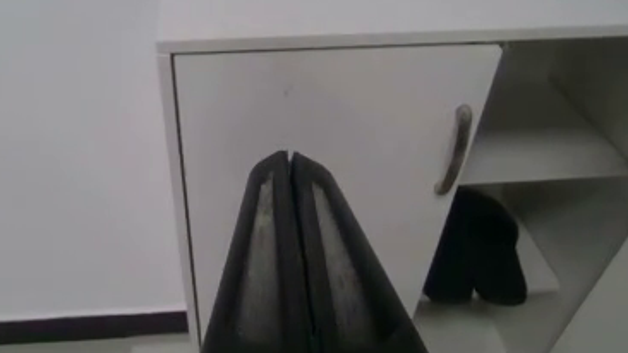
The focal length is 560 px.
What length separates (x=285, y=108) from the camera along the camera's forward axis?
40.1cm

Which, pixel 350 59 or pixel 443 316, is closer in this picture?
pixel 350 59

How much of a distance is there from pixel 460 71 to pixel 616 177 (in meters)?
0.332

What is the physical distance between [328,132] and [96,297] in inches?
25.23

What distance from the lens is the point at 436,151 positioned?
0.459 m

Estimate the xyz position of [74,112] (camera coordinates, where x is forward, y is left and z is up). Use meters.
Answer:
(0.664, 0.293, 0.079)

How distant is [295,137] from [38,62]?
14.73 inches

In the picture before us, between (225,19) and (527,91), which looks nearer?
(225,19)

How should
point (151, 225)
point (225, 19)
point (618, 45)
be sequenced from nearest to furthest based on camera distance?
point (225, 19), point (618, 45), point (151, 225)

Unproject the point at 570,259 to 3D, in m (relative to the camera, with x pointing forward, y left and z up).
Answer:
(0.727, -0.310, -0.102)

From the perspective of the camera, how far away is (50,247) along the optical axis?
80.3 cm

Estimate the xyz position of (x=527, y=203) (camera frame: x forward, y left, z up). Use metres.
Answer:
(0.816, -0.291, -0.037)

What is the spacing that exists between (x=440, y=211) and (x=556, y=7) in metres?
0.181

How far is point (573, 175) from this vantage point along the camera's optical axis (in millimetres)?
601

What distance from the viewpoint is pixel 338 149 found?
436 mm

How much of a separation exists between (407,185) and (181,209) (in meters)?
0.186

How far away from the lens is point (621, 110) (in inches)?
25.12

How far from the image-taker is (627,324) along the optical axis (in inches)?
25.92

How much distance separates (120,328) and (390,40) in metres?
0.759

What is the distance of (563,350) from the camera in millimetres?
729

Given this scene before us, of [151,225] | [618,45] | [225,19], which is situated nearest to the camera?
[225,19]

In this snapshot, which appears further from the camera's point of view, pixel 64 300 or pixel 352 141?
pixel 64 300

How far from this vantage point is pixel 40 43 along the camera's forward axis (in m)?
0.604
